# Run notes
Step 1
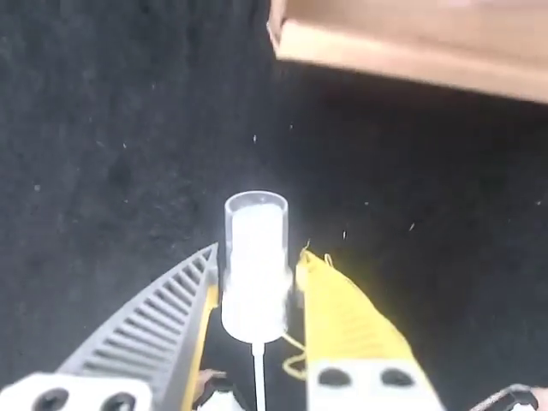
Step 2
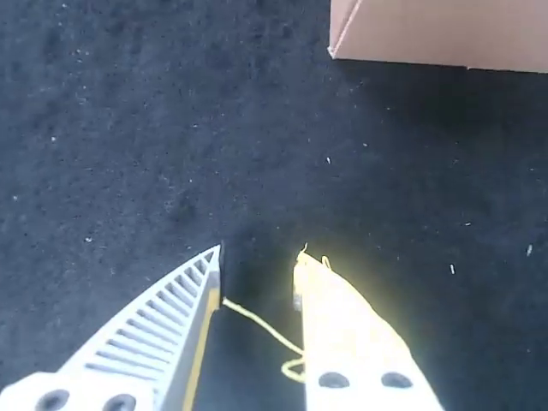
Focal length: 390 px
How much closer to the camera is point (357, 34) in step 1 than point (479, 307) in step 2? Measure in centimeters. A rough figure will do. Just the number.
4

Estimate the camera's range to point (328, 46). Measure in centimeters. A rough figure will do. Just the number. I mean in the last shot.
14

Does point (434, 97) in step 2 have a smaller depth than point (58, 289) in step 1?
Yes

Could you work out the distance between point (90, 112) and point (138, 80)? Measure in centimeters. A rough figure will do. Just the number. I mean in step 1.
2

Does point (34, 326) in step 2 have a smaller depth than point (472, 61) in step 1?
No

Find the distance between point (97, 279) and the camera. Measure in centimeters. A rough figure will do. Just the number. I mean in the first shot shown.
18

